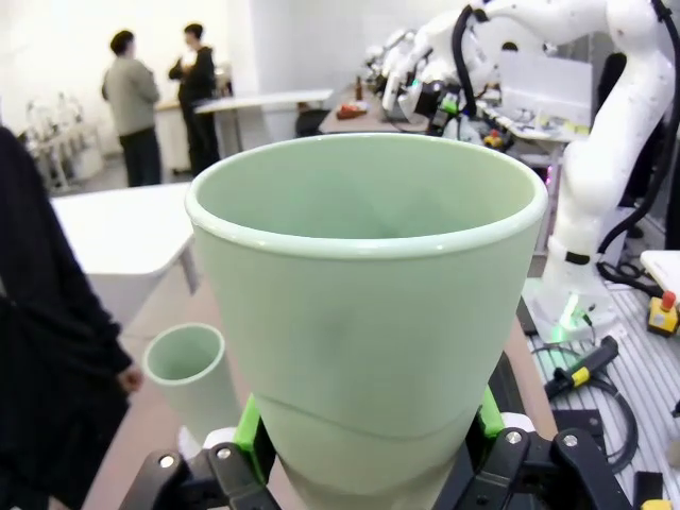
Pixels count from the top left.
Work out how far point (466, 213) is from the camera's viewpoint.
The depth is 10.8 centimeters.
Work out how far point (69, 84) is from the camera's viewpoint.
The depth is 384.0 centimeters.
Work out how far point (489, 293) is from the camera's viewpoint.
The depth is 6.6 centimeters.
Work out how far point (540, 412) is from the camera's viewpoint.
The depth is 44.0 centimeters.
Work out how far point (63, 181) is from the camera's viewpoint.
The depth is 393.7 centimeters.
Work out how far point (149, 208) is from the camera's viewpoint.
The depth is 111.6 centimeters.
